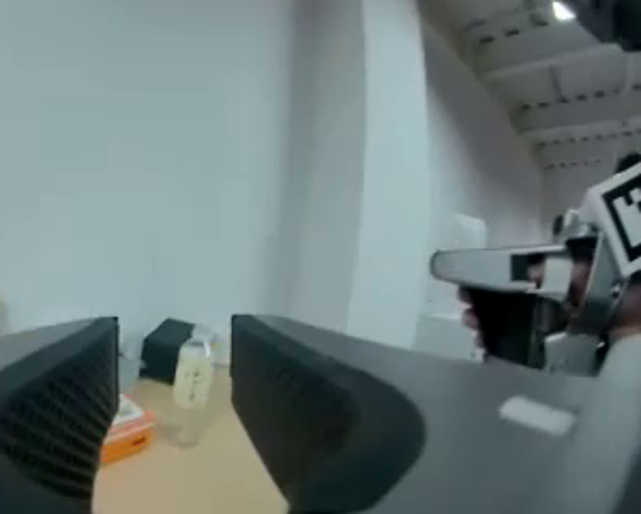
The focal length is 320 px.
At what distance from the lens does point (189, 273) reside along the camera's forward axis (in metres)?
0.928

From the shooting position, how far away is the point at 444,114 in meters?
2.189

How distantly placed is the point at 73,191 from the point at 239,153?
540 mm

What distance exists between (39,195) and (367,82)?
3.683 ft

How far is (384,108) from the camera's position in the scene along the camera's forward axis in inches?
46.99

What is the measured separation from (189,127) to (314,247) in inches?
24.84

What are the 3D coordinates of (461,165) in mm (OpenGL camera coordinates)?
(1071, 610, -2461)

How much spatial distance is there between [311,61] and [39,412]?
139.6 cm

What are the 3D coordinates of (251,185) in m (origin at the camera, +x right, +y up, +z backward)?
(-0.218, 0.235, -1.051)

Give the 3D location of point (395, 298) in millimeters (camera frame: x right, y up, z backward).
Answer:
(294, -165, -1387)

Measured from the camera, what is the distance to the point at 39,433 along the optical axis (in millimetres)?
56

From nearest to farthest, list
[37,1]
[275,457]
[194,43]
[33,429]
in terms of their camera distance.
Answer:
[33,429]
[275,457]
[37,1]
[194,43]

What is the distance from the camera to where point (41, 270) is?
23.31 inches

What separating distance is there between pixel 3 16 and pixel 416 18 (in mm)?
1714

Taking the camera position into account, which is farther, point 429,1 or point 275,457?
point 429,1

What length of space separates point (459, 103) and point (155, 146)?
2.392 meters

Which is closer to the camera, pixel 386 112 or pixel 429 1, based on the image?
pixel 386 112

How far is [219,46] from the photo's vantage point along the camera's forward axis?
2.801ft

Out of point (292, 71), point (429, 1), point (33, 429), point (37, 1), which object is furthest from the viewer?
point (429, 1)

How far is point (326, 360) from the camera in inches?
3.58

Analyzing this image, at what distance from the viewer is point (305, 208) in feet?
4.142

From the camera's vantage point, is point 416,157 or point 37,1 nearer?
point 37,1

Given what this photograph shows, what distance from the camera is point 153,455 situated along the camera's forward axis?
48.6 cm
